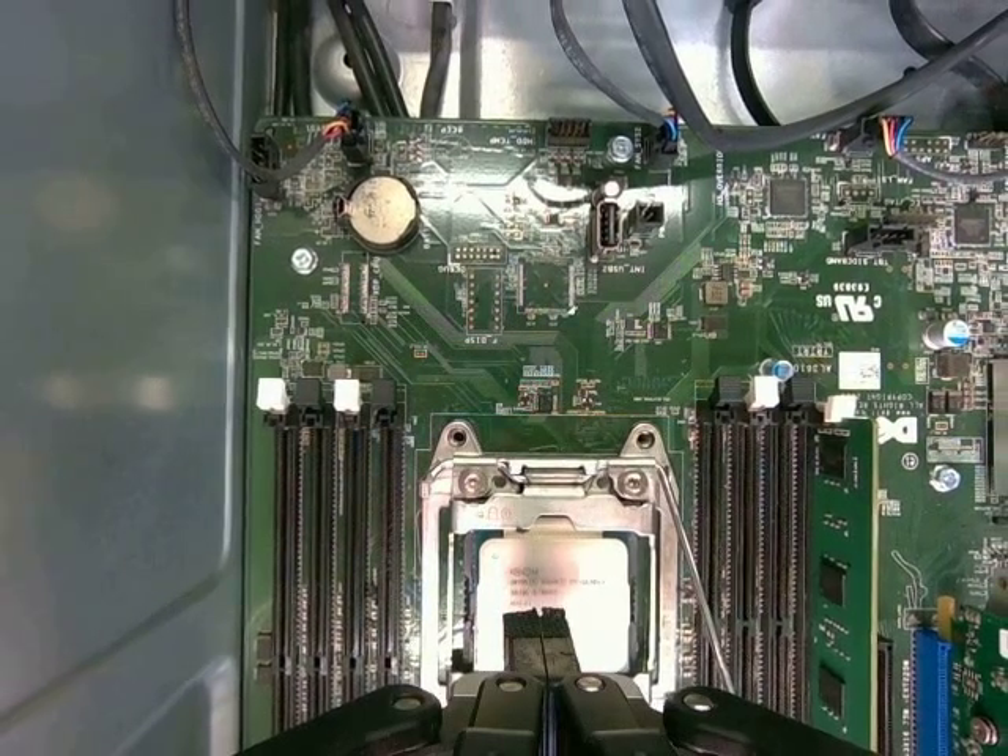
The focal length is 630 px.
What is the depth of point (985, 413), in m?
0.190
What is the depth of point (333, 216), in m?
0.186
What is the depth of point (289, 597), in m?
0.180
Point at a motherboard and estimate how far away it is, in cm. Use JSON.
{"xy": [547, 345], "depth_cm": 18.7}
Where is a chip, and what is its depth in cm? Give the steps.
Position in the image: (970, 216)
Edges: (973, 202), (973, 244)
Size in the image = 244 - 202 = 42 px
Actual size ≈ 1.3 cm
Distance from the camera = focal length * actual size / size in the image = 630 * 1.3 / 42 = 19.5 cm
